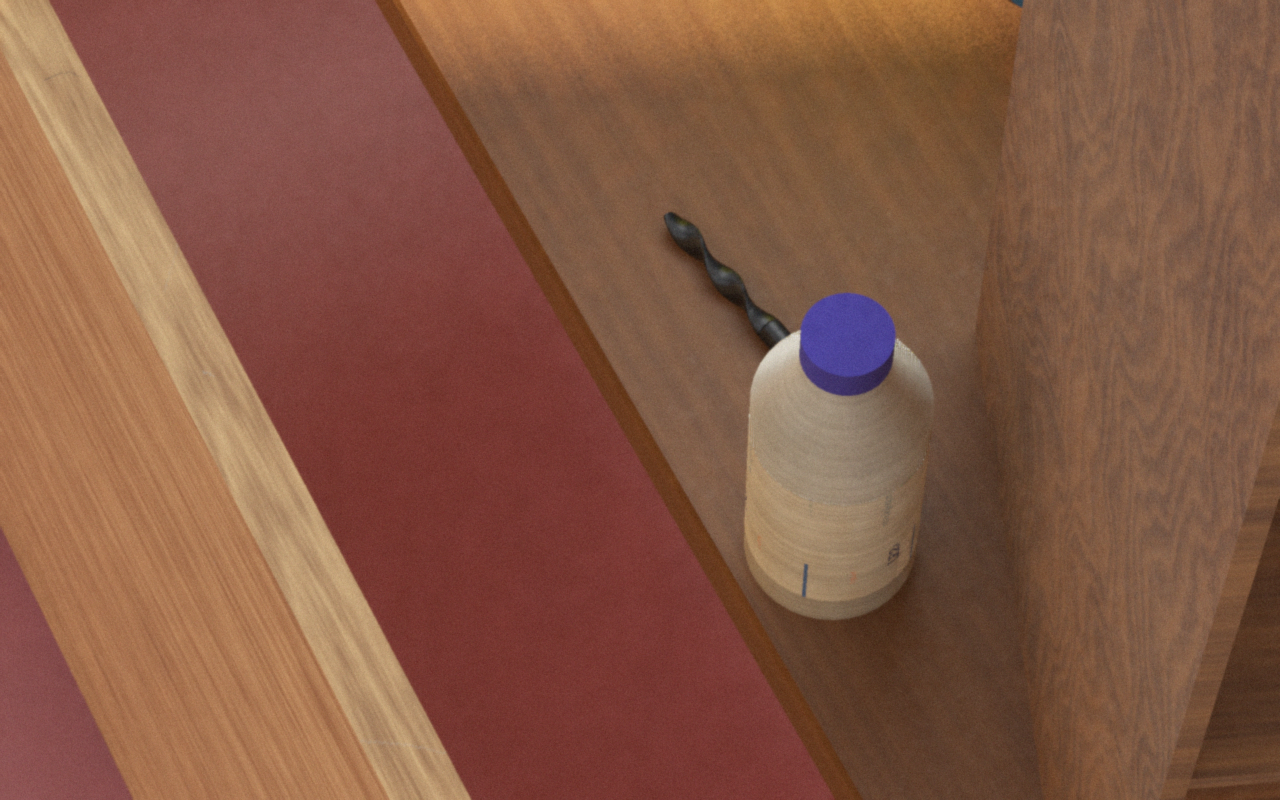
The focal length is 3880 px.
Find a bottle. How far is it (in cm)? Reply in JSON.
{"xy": [837, 461], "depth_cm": 124.1}
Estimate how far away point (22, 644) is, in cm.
233.3
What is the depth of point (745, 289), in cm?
138.8
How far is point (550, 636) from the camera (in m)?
2.333
